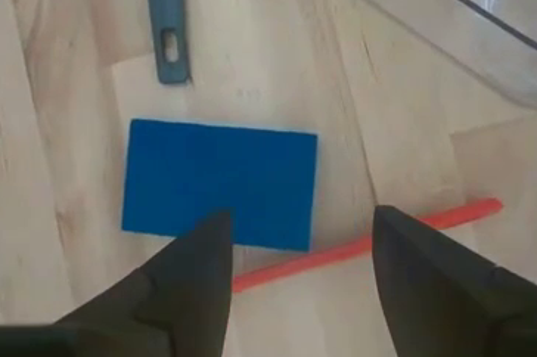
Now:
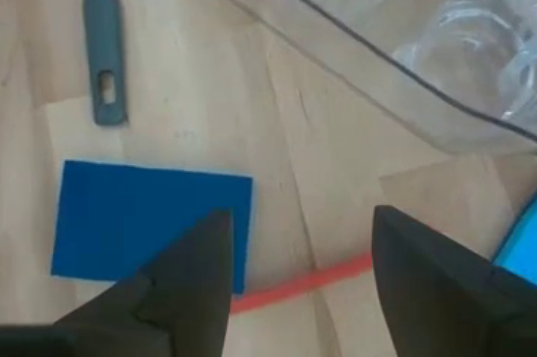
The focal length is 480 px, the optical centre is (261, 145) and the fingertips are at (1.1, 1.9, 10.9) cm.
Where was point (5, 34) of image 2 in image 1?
out of view
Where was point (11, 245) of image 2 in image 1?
[84, 201]
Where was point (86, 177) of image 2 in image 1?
[152, 136]
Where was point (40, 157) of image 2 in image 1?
[108, 116]
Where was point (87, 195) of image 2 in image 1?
[154, 153]
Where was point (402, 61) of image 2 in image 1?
[479, 9]
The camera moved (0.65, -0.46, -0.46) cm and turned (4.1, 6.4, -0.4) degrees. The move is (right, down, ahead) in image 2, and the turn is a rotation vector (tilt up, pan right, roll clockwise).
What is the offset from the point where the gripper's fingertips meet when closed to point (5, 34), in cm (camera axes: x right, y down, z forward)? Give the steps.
Match in image 1: out of view, so can't triangulate
Depth ≈ 28.3 cm
Right of the camera ≈ -15.3 cm
Down from the camera ≈ -6.6 cm
Offset = (right, down, depth) − fingertips = (-15.3, -6.6, 28.3) − (1.1, 1.9, 10.9) = (-16.4, -8.5, 17.4) cm
Would the fingertips close on that exact spot? no
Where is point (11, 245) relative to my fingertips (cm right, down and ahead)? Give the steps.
Match in image 1: (84, 201)
Lens distortion: small
With the camera's turn undone = (84, 201) rotated by (-4.1, -6.4, 0.4) degrees = (17, 238)
Shift in y = 238 − 245 = -7 px, too small to triangulate
Depth ≈ 27.0 cm
Right of the camera ≈ -14.2 cm
Down from the camera ≈ 5.7 cm
Offset = (right, down, depth) − fingertips = (-14.2, 5.7, 27.0) − (1.1, 1.9, 10.9) = (-15.3, 3.8, 16.1) cm
Would the fingertips close on that exact spot? no
